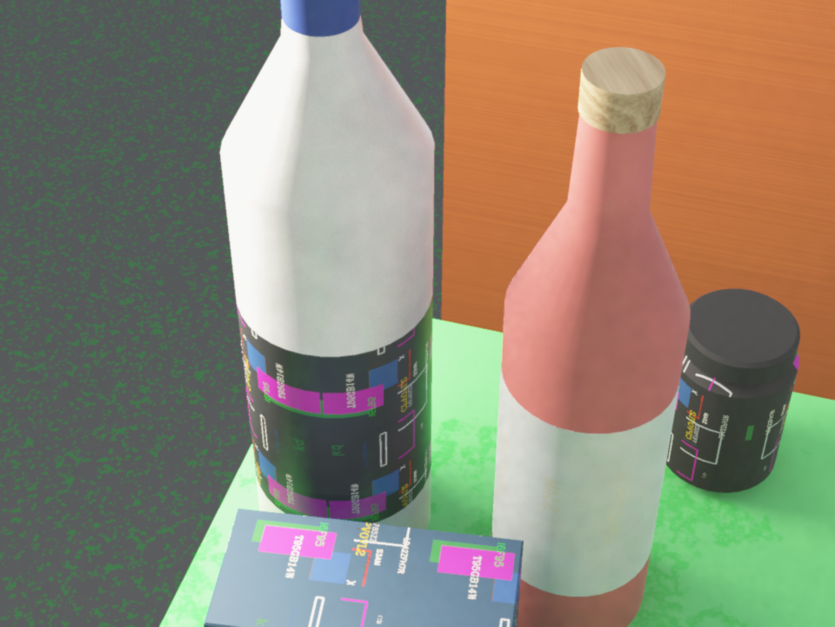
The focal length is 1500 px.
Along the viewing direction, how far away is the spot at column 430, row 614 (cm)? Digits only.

63.6

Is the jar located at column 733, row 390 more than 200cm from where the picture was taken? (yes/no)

no

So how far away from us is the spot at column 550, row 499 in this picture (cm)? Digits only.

64.9

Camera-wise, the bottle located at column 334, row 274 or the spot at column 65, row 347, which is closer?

bottle located at column 334, row 274

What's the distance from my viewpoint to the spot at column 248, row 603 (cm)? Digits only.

64.1

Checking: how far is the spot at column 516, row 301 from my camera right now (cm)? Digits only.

60.8

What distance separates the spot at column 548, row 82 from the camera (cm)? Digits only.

111.6

